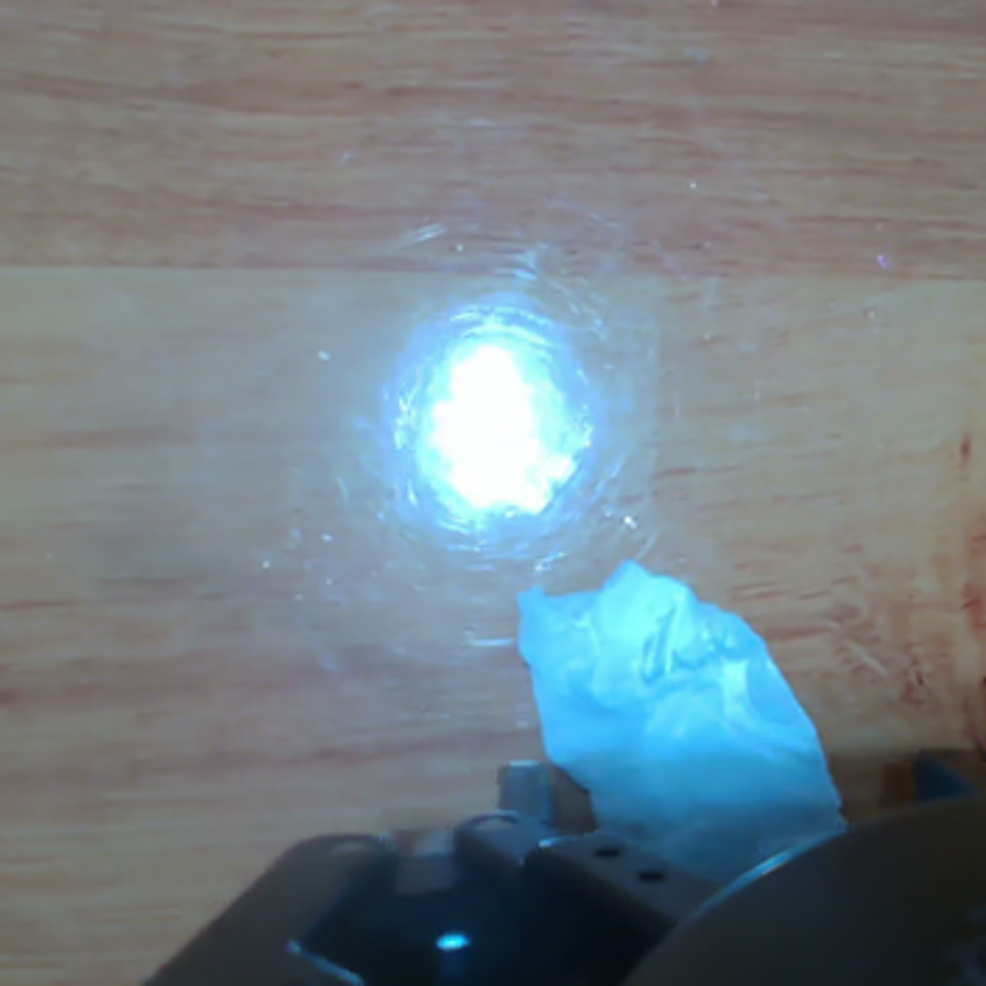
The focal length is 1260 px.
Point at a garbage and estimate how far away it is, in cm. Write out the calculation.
Location: (677, 713)
Opposite edges: (559, 767), (776, 664)
Size in the image = sqrt((776 - 559)^2 + (767 - 664)^2) = 240 px
True size ≈ 4.3 cm
Depth = focal length * true size / size in the image = 1260 * 4.3 / 240 = 22.6 cm
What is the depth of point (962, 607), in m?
0.24
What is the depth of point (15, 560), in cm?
23.9
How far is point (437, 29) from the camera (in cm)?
24.6
